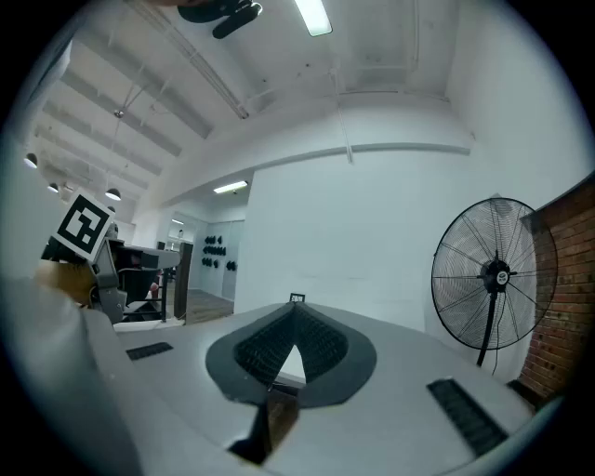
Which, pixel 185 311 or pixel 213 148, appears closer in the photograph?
pixel 185 311

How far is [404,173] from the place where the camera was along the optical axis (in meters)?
0.919

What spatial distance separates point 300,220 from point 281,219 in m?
0.180

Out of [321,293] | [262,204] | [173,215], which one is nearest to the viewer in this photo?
[321,293]

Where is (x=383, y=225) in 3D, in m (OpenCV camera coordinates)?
(0.617, -0.065, 0.904)

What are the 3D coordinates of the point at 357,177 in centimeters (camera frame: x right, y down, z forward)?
(50.0, -47.3, 105.5)

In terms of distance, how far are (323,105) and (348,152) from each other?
892 millimetres

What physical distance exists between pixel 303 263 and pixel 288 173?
34.11 inches

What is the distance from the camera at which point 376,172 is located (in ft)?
3.306

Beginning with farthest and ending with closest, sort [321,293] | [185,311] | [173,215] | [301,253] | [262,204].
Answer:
[173,215], [185,311], [262,204], [301,253], [321,293]

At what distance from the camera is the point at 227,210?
12.438ft

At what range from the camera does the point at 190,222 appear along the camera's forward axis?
3.730 metres

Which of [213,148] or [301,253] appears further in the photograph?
[213,148]

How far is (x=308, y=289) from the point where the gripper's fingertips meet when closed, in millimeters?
942

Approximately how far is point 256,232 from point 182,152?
3581 millimetres

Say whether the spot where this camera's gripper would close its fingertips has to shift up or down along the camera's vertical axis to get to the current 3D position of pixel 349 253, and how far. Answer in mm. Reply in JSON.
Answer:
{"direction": "down", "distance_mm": 79}

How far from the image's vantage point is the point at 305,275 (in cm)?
101.1

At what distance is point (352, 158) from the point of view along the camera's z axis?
1.107 m

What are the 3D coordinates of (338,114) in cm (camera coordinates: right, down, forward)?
(46.1, -130.8, 122.2)

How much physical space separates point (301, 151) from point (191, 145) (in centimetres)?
304.2

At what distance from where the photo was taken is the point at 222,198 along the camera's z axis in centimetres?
372.0

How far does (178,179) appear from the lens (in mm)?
2252

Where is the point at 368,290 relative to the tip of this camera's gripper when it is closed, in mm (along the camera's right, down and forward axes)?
(485, 320, 731)

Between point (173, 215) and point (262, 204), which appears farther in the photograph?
point (173, 215)

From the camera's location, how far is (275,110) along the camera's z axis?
64.09 inches

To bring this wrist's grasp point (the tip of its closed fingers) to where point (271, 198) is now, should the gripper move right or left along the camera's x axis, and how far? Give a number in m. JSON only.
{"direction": "left", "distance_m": 0.227}

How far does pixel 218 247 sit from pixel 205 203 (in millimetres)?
1484
